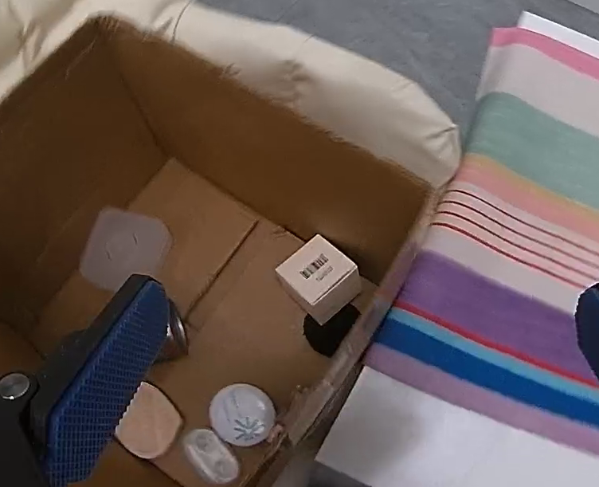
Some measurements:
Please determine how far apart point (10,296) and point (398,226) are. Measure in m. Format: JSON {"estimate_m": 0.387}
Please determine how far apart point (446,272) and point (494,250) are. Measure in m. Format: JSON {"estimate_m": 0.050}
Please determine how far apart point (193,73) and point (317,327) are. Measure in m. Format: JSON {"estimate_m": 0.247}
